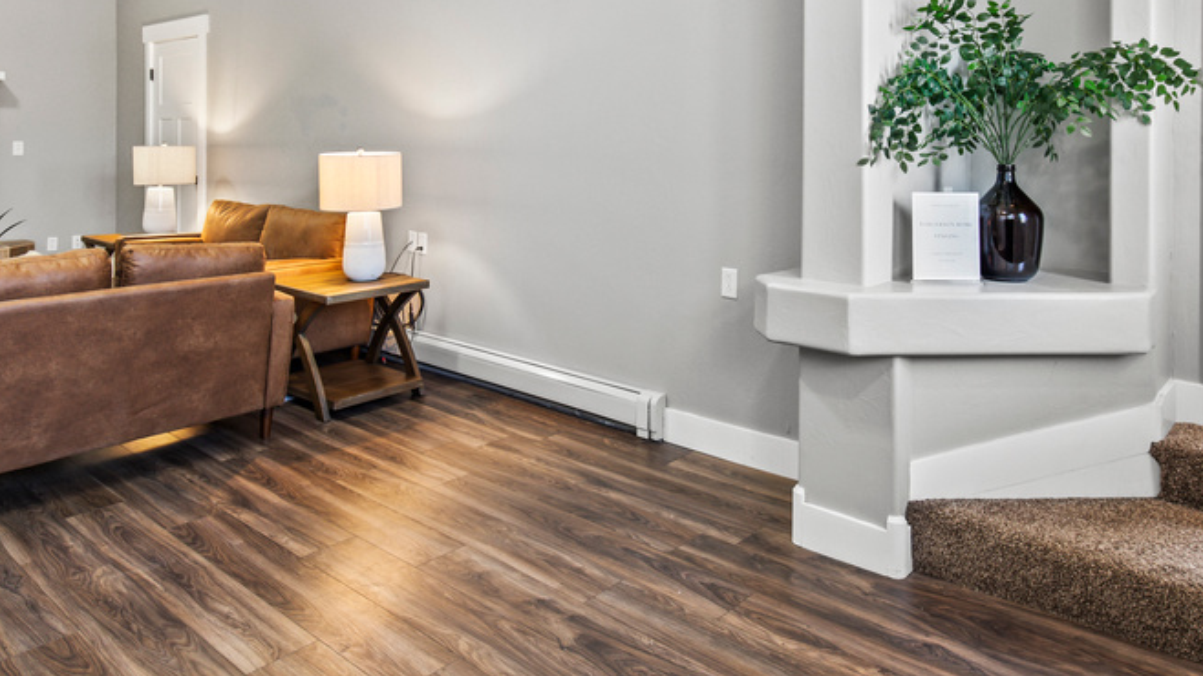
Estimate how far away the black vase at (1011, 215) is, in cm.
256.8
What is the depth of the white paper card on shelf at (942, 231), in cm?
253.7
